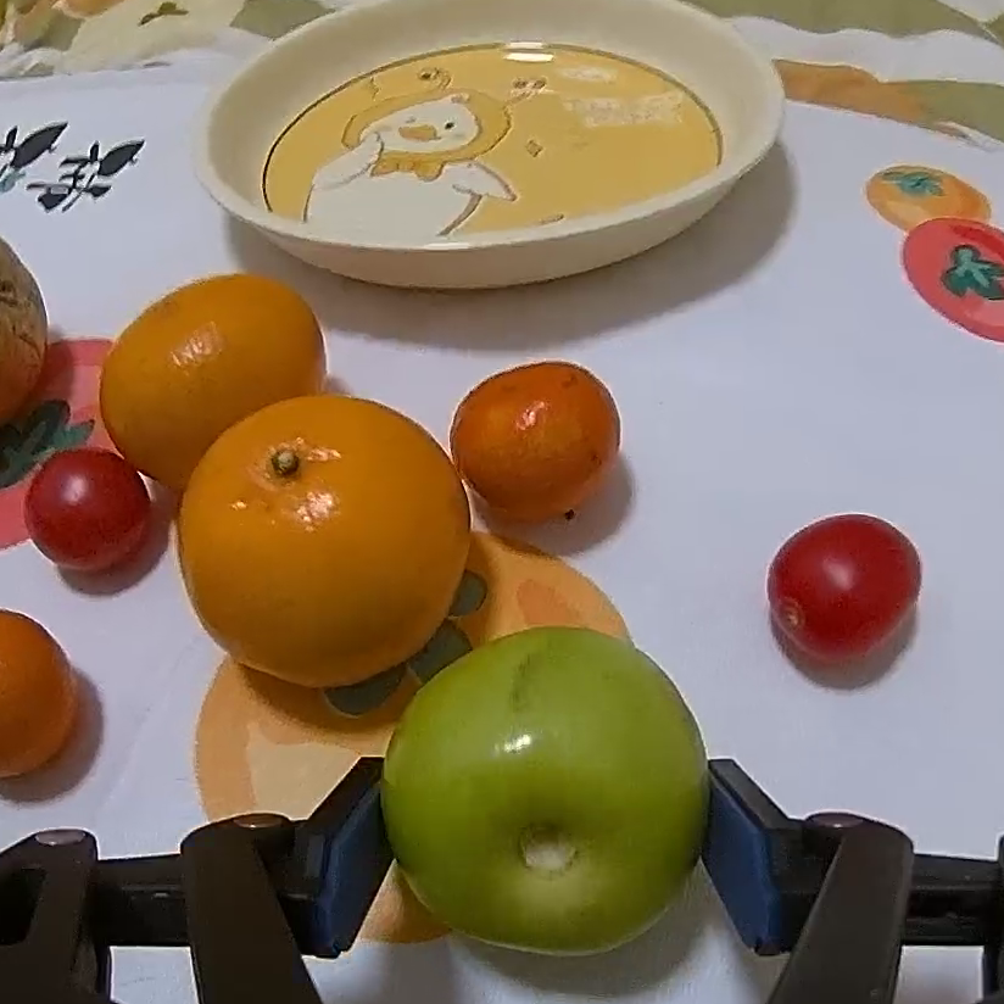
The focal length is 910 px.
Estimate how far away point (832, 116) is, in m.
0.32
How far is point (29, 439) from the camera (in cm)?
24.0
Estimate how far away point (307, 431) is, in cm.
16.9
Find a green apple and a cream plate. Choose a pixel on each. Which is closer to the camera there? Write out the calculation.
Green apple: at (550, 768), depth ~ 11.2 cm
Cream plate: at (481, 129), depth ~ 30.1 cm
Comparison: 11.2 < 30.1
Closer: green apple
